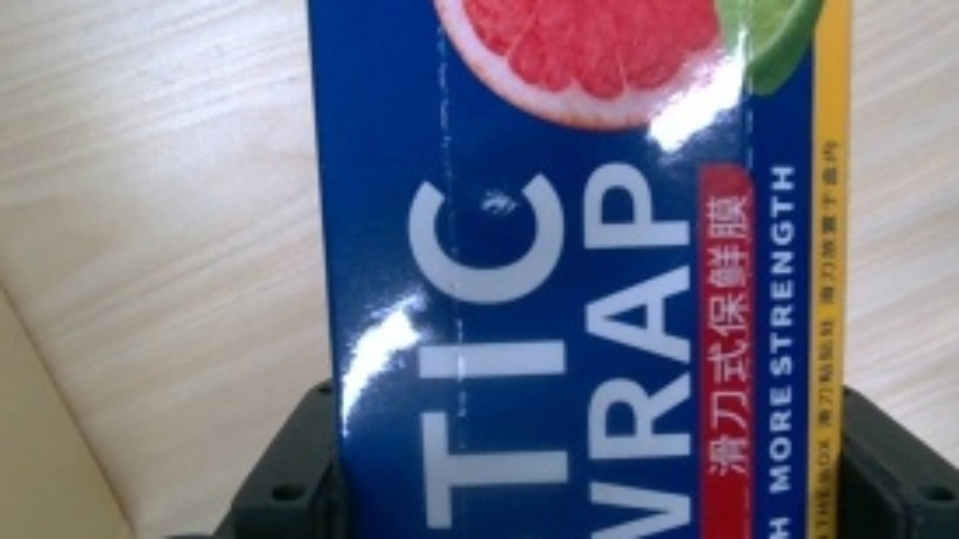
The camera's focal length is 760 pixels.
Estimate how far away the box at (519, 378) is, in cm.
7.9
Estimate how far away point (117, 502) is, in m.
0.265
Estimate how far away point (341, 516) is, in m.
0.078
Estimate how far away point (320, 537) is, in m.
0.073
